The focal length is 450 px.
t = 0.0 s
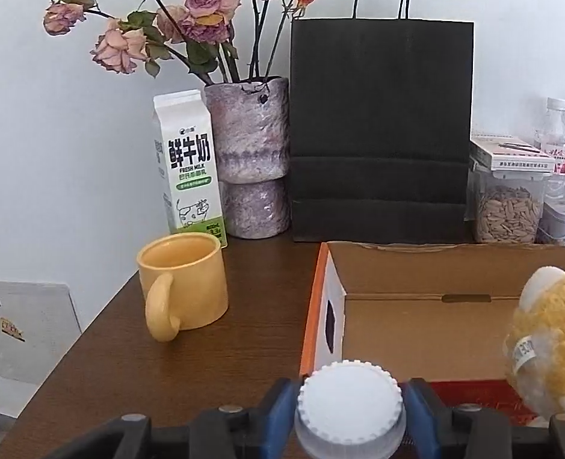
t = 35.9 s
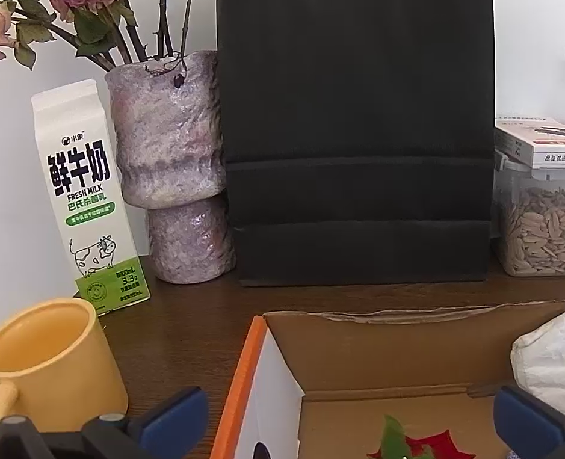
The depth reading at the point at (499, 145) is 39.8 centimeters.
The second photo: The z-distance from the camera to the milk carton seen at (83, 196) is 41.0 centimeters.
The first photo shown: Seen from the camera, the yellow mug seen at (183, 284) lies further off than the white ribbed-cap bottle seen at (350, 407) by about 32.9 centimeters.
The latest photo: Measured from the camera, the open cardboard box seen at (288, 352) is 28.2 centimeters away.
